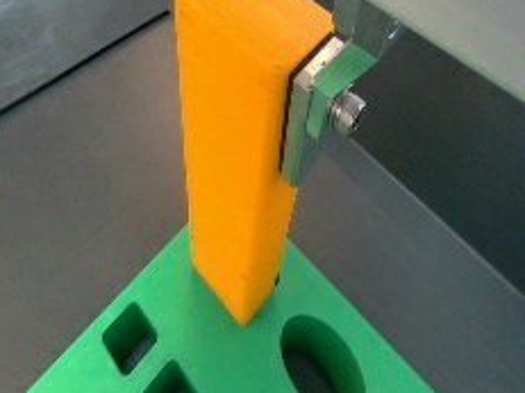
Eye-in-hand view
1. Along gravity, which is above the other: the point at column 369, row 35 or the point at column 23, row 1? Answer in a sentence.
The one that's higher is the point at column 369, row 35.
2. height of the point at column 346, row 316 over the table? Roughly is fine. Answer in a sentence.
Relative to the table, the height of the point at column 346, row 316 is 49 mm.
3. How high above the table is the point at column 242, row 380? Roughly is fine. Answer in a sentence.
The point at column 242, row 380 is 49 mm above the table.
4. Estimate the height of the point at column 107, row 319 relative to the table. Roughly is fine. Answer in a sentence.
The point at column 107, row 319 is 49 mm above the table.
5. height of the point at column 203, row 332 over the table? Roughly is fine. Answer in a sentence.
Relative to the table, the height of the point at column 203, row 332 is 49 mm.
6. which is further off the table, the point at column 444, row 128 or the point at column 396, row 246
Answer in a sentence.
Of the point at column 444, row 128 and the point at column 396, row 246, the point at column 444, row 128 is higher.
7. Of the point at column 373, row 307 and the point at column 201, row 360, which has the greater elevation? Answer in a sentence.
Of the point at column 373, row 307 and the point at column 201, row 360, the point at column 201, row 360 is higher.
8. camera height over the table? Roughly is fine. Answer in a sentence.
The camera is 264 mm above the table.
